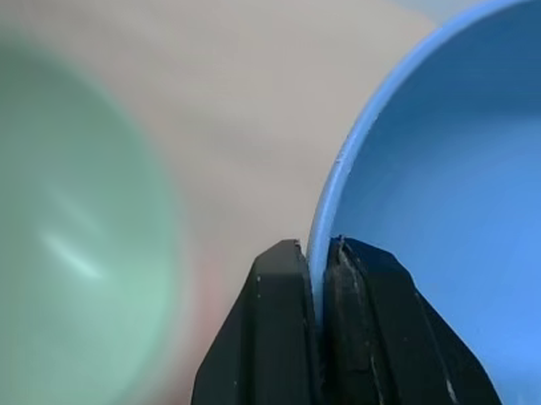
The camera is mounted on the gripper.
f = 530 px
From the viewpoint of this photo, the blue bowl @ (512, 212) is 13 cm away.
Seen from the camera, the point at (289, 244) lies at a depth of 8 cm.
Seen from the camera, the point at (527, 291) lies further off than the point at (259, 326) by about 7 cm.
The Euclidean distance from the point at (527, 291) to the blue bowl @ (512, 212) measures 2 cm.
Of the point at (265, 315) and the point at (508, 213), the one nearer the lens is the point at (265, 315).
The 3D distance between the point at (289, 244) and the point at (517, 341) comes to 8 cm.
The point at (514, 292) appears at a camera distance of 13 cm.
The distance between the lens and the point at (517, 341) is 13 cm.
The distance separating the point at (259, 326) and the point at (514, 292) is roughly 9 cm.
